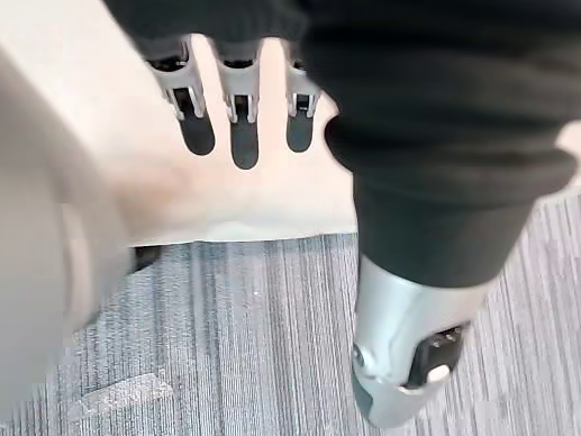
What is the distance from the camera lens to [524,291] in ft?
3.355

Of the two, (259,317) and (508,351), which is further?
(508,351)

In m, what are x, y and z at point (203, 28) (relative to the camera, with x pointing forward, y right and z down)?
(0.065, -0.016, -0.035)

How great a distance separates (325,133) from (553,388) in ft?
4.331

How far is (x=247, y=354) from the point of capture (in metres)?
0.621

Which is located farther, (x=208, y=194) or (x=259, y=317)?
(x=259, y=317)

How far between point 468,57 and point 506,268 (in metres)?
1.134

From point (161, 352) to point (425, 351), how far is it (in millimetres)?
574

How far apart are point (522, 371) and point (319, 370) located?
669 millimetres

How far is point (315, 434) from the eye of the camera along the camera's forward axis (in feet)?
2.137

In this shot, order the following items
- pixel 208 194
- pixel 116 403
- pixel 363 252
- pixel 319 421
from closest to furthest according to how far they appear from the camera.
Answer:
1. pixel 363 252
2. pixel 208 194
3. pixel 116 403
4. pixel 319 421

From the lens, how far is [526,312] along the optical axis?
3.314ft

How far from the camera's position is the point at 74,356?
505mm

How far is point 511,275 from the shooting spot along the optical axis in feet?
3.300

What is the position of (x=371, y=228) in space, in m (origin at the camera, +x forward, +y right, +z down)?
(0.068, 0.016, 0.002)

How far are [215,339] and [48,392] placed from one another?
0.812 ft

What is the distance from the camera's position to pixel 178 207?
24.8cm

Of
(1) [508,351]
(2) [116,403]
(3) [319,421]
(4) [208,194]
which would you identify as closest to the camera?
(4) [208,194]

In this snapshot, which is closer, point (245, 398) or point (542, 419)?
point (245, 398)

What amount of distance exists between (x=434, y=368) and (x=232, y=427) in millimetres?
622

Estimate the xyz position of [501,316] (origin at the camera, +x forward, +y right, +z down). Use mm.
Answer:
(959, 596, 278)

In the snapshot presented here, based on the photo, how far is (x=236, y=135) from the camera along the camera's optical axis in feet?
0.622

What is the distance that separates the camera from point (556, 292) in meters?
1.091
